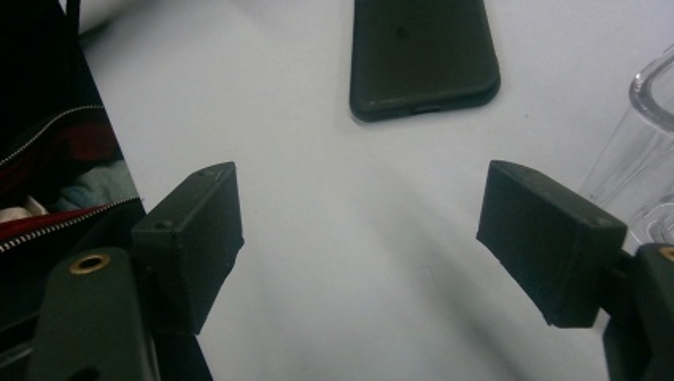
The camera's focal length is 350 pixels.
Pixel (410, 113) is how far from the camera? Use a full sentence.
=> Along the camera's viewing axis, pixel (410, 113) is 18 centimeters out.
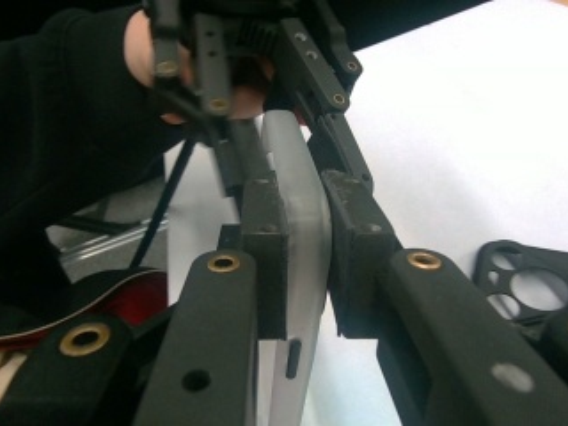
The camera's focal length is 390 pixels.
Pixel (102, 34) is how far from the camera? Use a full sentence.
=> Along the camera's viewing axis, pixel (102, 34) is 24 centimeters out.
